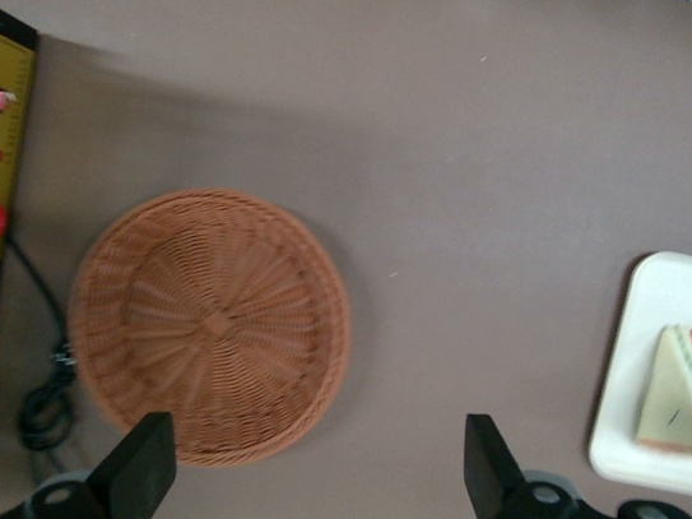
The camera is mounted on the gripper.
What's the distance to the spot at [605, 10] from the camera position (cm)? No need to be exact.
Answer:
Around 52 cm.
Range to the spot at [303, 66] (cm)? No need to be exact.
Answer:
Around 54 cm.
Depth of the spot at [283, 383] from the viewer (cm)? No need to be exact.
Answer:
Around 56 cm.
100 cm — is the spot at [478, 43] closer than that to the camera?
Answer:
Yes.
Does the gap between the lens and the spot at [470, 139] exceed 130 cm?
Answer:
No.
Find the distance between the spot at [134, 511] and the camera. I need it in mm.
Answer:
Around 123 mm.
